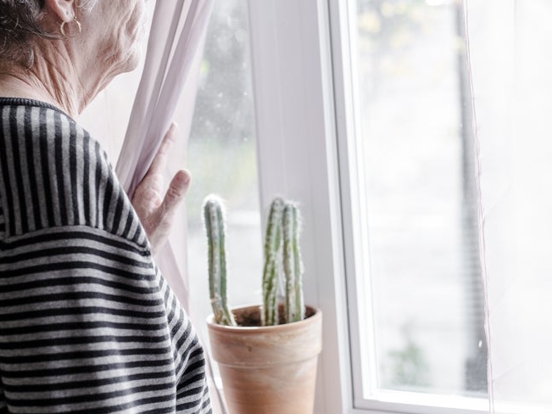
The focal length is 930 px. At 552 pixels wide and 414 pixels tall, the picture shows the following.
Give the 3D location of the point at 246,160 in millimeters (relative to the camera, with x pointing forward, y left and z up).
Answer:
(1757, 56, 88)

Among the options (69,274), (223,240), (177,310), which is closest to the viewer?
(69,274)

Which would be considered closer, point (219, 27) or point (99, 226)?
point (99, 226)

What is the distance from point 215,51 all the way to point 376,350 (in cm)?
64

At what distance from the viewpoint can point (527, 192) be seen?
3.70 ft

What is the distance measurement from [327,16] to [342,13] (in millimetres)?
28

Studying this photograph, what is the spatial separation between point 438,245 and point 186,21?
629mm

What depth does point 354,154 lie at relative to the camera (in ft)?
5.33

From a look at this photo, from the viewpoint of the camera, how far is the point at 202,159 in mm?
1790

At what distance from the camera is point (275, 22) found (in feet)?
5.36

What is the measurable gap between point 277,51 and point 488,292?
67 centimetres

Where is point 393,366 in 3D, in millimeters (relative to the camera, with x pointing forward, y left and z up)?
(1714, -215, -290)

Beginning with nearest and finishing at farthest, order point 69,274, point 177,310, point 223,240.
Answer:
point 69,274 → point 177,310 → point 223,240

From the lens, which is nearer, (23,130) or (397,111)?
(23,130)

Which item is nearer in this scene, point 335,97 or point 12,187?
point 12,187

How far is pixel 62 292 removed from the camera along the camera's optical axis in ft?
2.90

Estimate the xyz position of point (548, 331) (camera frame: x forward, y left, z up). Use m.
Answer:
(1.14, -0.33, -0.15)

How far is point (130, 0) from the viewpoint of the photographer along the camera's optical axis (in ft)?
3.65

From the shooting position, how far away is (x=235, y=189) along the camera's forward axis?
1775 mm

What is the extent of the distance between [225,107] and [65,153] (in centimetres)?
87

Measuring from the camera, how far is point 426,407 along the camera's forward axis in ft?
5.37

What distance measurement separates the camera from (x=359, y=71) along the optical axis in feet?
5.37

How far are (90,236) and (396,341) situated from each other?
927 mm
